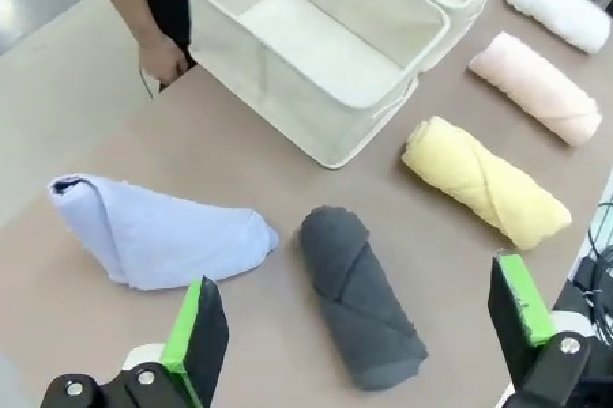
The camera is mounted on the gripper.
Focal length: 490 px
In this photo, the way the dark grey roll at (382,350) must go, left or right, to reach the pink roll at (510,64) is right.
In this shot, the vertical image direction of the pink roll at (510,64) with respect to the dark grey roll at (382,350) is up.
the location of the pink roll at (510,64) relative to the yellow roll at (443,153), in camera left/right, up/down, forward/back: 14.0 cm right, 13.1 cm up and 10.2 cm forward
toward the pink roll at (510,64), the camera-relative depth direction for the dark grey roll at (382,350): farther
